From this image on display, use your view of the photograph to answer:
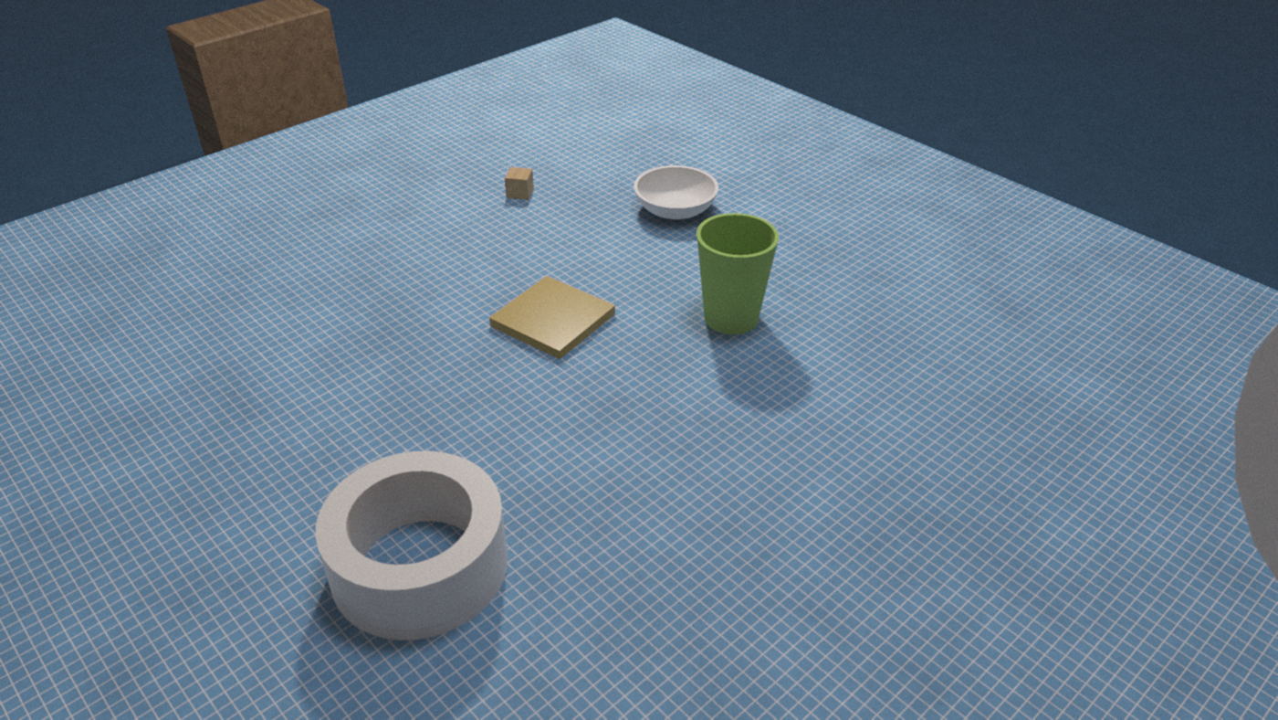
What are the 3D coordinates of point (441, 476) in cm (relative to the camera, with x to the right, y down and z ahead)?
(-12.6, 7.4, 64.1)

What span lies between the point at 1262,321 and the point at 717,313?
0.46 meters

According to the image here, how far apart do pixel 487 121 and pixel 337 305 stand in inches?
14.11

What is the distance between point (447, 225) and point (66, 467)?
39.2cm

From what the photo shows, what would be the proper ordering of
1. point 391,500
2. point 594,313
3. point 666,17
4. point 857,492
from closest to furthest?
point 391,500 < point 857,492 < point 594,313 < point 666,17

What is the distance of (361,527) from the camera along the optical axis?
63.6cm

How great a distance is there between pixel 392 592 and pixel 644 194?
527 mm

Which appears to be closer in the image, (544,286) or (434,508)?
(434,508)

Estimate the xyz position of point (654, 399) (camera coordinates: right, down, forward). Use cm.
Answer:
(1.2, 3.0, 76.6)

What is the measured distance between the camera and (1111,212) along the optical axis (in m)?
2.21

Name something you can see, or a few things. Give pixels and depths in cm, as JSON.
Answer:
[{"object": "block", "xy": [518, 183], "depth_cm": 98.4}, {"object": "cup", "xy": [735, 274], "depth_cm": 78.2}]

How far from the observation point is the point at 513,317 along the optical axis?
2.724 ft

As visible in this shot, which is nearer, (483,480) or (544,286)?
(483,480)

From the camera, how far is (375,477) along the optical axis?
0.64 m

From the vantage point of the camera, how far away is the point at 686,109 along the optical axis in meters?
1.15

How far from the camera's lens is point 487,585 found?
0.61 m

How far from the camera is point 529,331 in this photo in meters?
0.82

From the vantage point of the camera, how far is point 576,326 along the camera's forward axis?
82.1 cm
